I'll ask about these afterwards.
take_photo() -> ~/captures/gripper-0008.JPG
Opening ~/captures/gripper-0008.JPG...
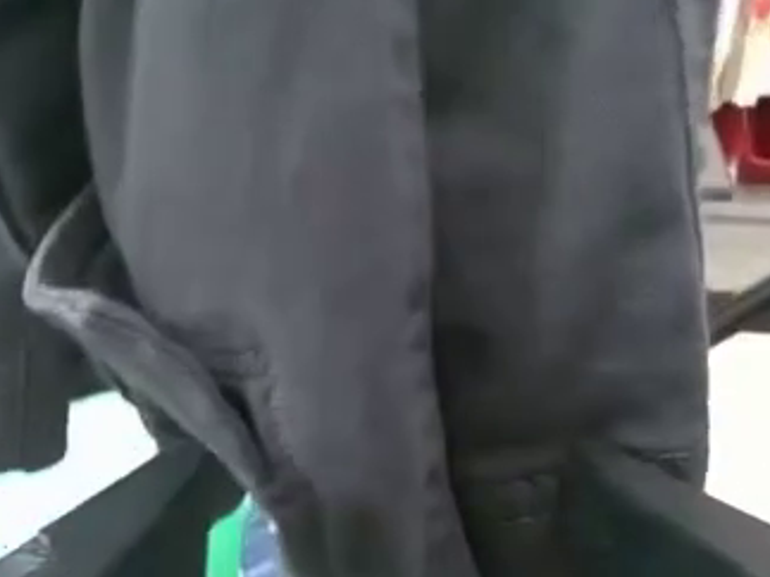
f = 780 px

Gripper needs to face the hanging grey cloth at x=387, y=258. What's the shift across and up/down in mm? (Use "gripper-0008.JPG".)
In the wrist camera view, aligning the jaws with the hanging grey cloth at x=387, y=258 takes a move of 2 millimetres left and 32 millimetres up.
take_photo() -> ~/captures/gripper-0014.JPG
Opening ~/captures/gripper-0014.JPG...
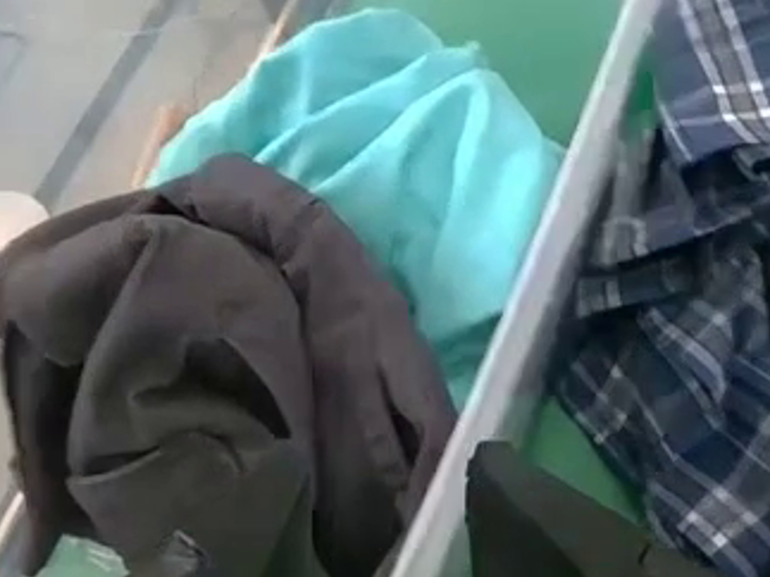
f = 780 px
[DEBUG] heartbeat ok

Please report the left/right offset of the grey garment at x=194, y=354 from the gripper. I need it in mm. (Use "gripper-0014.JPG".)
Compared with the fingertips, the grey garment at x=194, y=354 sits off to the side by 60 millimetres left.
